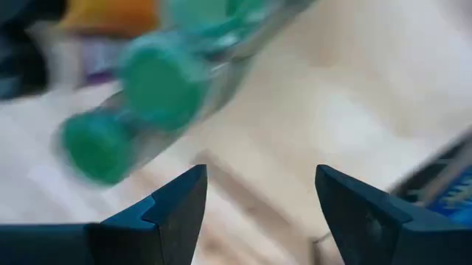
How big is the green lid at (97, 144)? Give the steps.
Real size ≈ 4.2 cm
Opposite edges: (70, 117), (126, 173)
Size in pixels = √((126 - 70)² + (173 - 117)²) = 79 px
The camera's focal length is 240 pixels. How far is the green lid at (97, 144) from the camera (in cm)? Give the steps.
Depth = focal length · real size / size in pixels = 240 · 4.2 / 79 = 12.8 cm
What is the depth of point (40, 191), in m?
0.378
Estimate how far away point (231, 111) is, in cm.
21.9
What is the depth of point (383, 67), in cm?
18.8
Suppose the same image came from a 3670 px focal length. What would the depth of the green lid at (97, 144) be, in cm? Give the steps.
Depth = focal length · real size / size in pixels = 3670 · 4.2 / 79 = 195.1 cm
